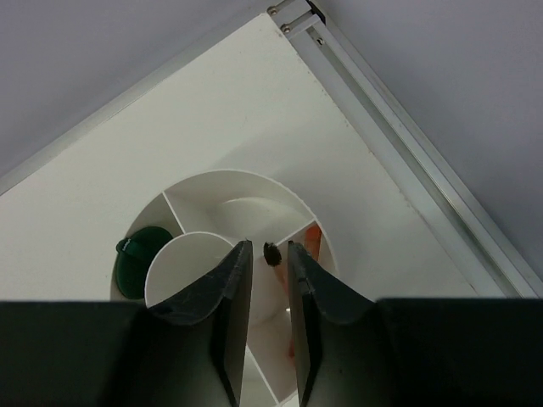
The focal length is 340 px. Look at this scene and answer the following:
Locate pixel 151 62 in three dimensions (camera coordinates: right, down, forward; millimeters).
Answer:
(-130, -156, 370)

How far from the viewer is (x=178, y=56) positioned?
369 millimetres

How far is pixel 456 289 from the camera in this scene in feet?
0.820

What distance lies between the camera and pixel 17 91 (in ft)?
1.071

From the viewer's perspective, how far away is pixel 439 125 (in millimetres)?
284

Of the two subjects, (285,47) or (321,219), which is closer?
(321,219)

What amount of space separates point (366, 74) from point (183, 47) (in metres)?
0.201

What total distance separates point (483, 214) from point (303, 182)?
15.4cm

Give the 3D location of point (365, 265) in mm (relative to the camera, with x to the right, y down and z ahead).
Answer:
(78, 51, 270)

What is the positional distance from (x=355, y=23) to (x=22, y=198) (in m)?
0.399

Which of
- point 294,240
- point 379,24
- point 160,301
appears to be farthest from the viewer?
point 379,24

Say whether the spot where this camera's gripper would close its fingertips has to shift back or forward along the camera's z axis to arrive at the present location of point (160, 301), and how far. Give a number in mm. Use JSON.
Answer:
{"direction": "back", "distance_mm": 68}

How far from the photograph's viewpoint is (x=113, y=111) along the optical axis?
371 millimetres

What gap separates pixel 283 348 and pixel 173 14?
0.331m

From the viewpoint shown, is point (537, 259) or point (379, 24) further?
point (379, 24)

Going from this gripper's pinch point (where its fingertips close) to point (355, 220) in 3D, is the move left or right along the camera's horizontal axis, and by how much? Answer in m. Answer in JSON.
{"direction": "right", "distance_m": 0.072}

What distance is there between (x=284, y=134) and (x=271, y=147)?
18 mm

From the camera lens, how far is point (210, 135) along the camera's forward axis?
33.0cm

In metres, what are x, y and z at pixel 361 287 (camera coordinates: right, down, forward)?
(0.025, 0.023, 0.090)

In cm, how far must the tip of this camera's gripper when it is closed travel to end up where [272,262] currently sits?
5.1

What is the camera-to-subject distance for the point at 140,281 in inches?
8.82

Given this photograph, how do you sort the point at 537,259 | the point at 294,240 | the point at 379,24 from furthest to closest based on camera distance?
the point at 379,24 → the point at 537,259 → the point at 294,240

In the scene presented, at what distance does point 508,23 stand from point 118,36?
1.066ft

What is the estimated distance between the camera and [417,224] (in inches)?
10.51

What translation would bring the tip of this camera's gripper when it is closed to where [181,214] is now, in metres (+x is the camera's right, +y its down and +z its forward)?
(-0.056, -0.013, 0.066)

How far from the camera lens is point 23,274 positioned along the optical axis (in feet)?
1.137

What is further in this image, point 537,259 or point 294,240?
point 537,259
